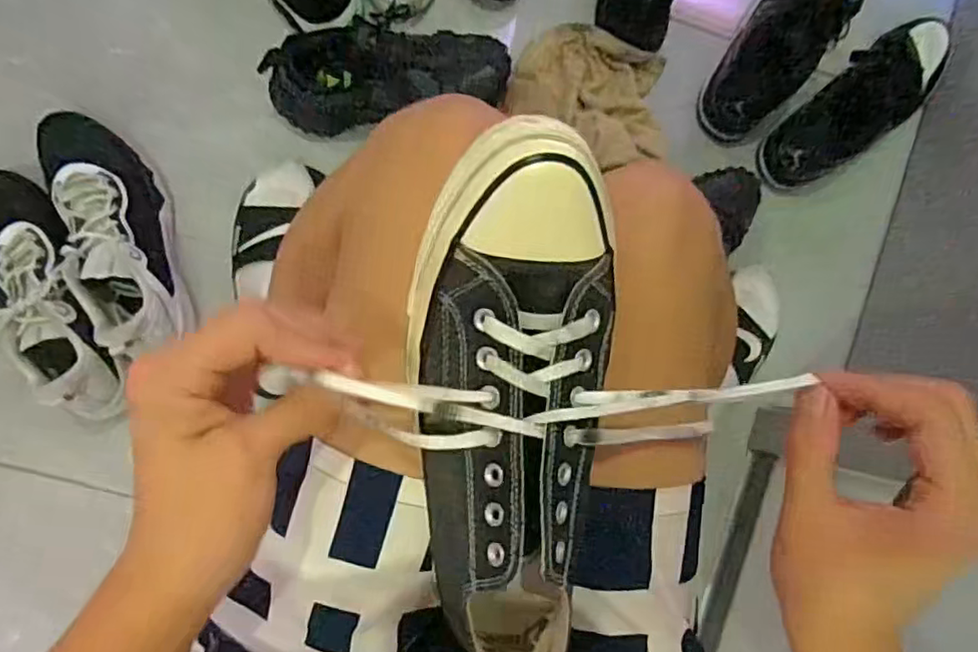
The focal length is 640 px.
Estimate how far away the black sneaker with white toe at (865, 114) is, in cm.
82.9
